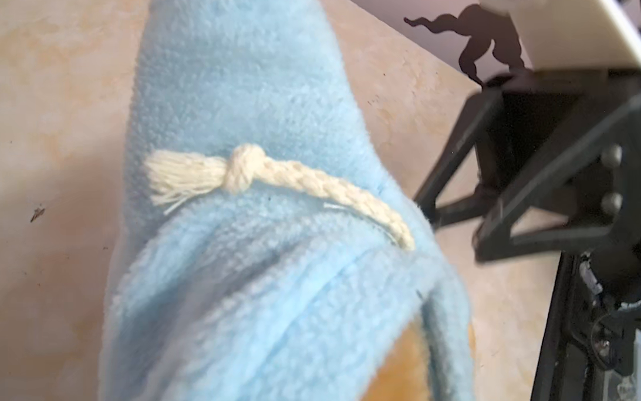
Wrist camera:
I'd like the distance from the camera to pixel (15, 8).
43.8 centimeters
what is distance of pixel (0, 40) to the camera
40.5 centimeters
delta depth pixel (617, 363) vs pixel (617, 175)?
20.5 centimeters
Pixel (202, 204) is less than 4 centimeters from camera, true? Return a boolean.
false
Say the depth of pixel (50, 138).
35.2 centimeters
Give me the range from the camera to pixel (195, 151).
10.0 centimeters
Estimate the distance that separates pixel (617, 175) and pixel (50, 138).
41.2 centimeters
